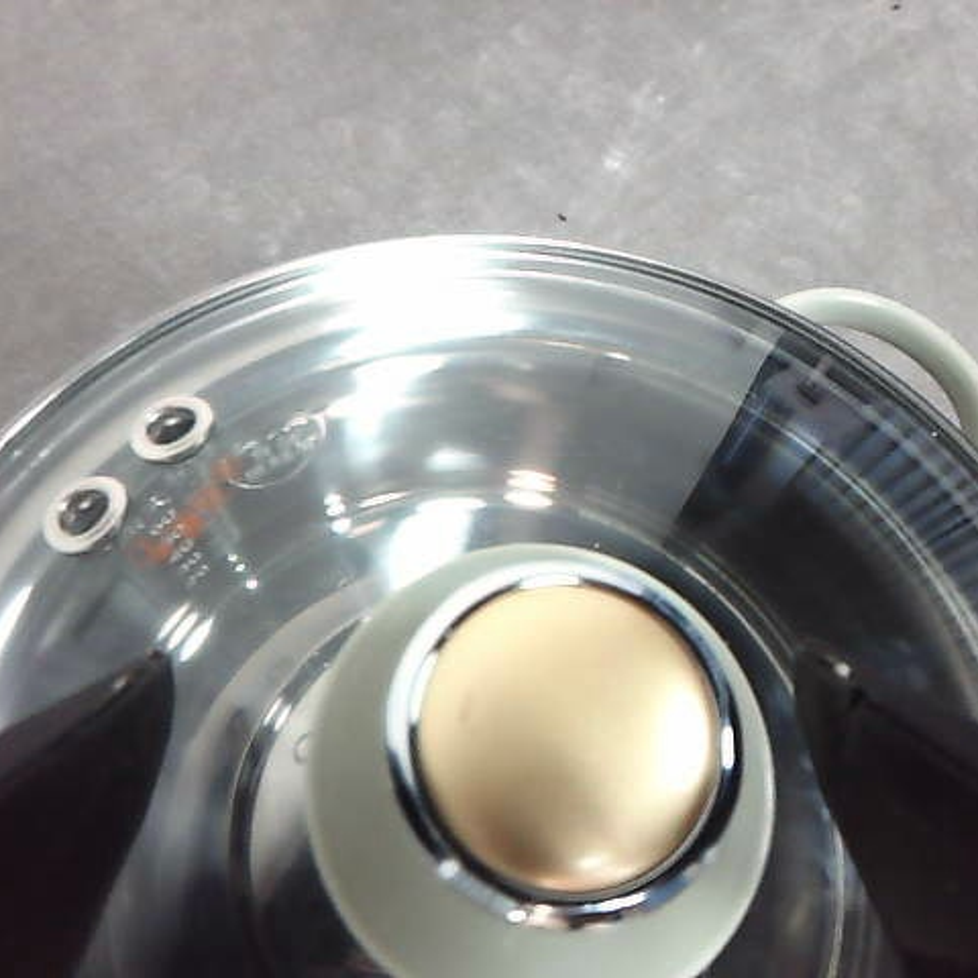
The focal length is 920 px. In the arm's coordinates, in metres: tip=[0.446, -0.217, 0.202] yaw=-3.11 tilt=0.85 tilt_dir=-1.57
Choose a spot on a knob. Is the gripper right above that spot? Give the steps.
Knob: pixel (567, 738)
Spot straight below the gripper: (485, 677)
Offset right in the image: about 0.010 m
Offset up in the image: about -0.010 m
Image right, in the arm's axes = (cos(yaw), sin(yaw)) = (cos(-3.11), sin(-3.11)) = (-1.000, -0.032)
Image up, in the arm's axes = (-sin(yaw), cos(yaw)) = (0.032, -1.000)
Move = offset right * image right + offset up * image up = 0.010 * (-1.000, -0.032) + (-0.010) * (0.032, -1.000) = (-0.010, 0.010) m
Target = tip + move = (0.446, -0.217) + (-0.010, 0.010) = (0.436, -0.207) m
Length of the move = sqrt((-0.010)^2 + 0.010^2) = 0.014 m
Lined up (within 0.02 m)? 0.014 < 0.02, so yes
